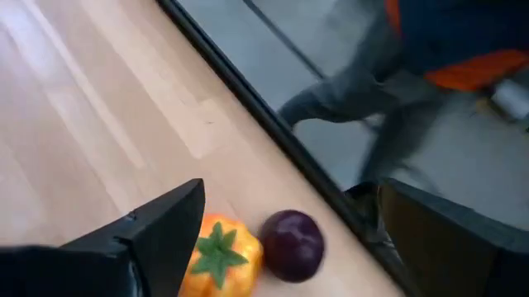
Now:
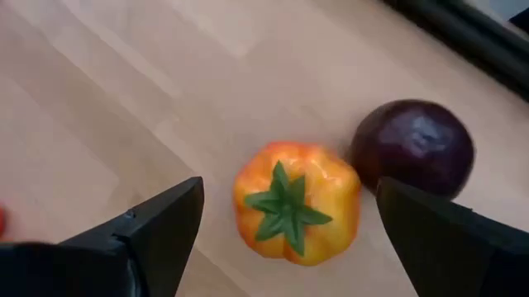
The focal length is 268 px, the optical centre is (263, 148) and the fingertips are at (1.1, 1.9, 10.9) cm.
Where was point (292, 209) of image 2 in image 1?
[220, 255]
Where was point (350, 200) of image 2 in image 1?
[256, 261]
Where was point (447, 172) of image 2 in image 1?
[311, 260]
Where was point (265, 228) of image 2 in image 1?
[199, 266]
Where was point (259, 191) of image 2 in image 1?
[202, 237]
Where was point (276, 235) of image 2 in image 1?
[204, 272]
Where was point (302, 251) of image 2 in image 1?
[221, 285]
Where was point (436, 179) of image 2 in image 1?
[305, 262]
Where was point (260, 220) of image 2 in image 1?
[197, 258]
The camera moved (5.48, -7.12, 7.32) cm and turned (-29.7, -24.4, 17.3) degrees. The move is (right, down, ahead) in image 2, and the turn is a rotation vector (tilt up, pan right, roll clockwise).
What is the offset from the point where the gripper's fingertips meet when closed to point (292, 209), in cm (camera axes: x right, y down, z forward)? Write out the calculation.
In image 1: (220, 255)
Lens distortion: small
Corrected for the turn = (220, 255) rotated by (29.7, 24.4, -17.3) degrees = (348, 102)
Disparity in y = 102 - 209 = -107 px
Pixels from centre = 102 - 148 = -46 px
Depth = (focal length · move down - pixels from centre · move ahead) / disparity = (268 · (-7.12) - (-46) · 7.32) / (-107) = (-1908.16 - (-336.72)) / (-107) = -1571.44 / (-107) = 14.7 cm
Right of the camera = (x - centre x) · depth / focal length = (292 - 263) · 14.7 / 268 = 1.6 cm
Down from the camera = (y - centre y) · depth / focal length = (209 - 148) · 14.7 / 268 = 3.3 cm
From the fingertips = (right, down, depth) - fingertips = (1.6, 3.3, 14.7) - (1.1, 1.9, 10.9) = (0.5, 1.4, 3.8) cm
Would the fingertips close on that exact spot? no
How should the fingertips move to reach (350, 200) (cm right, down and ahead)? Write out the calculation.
In image 1: (256, 261)
Lens distortion: small
Corrected for the turn = (256, 261) rotated by (29.7, 24.4, -17.3) degrees = (388, 98)
Disparity in y = 98 - 200 = -102 px
Pixels from centre = 98 - 148 = -50 px
Depth = (focal length · move down - pixels from centre · move ahead) / disparity = (268 · (-7.12) - (-50) · 7.32) / (-102) = (-1908.16 - (-366)) / (-102) = -1542.16 / (-102) = 15.1 cm
Right of the camera = (x - centre x) · depth / focal length = (350 - 263) · 15.1 / 268 = 4.9 cm
Down from the camera = (y - centre y) · depth / focal length = (200 - 148) · 15.1 / 268 = 2.9 cm
From the fingertips = (right, down, depth) - fingertips = (4.9, 2.9, 15.1) - (1.1, 1.9, 10.9) = (3.8, 1.0, 4.2) cm
Would the fingertips close on that exact spot? no
